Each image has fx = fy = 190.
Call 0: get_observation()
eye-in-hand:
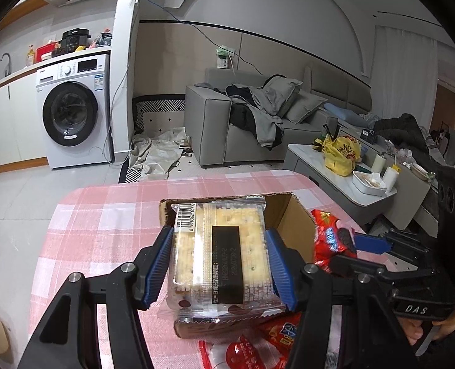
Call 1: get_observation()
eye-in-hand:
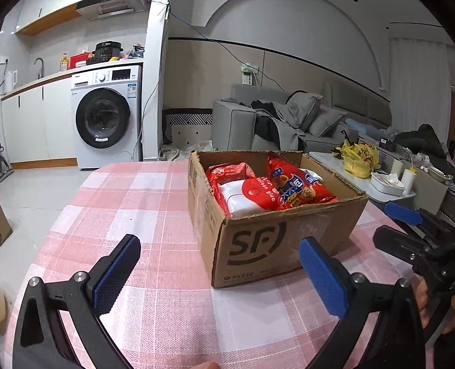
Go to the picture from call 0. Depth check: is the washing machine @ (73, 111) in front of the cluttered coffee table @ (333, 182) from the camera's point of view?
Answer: No.
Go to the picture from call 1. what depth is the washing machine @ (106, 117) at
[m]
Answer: 1.47
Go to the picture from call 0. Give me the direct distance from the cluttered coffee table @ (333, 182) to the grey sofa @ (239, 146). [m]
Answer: 0.85
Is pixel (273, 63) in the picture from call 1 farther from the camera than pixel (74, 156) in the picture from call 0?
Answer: Yes.
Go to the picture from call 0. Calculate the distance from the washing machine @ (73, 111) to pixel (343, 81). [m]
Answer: 3.97
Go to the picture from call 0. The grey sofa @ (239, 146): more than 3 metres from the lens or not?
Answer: No.
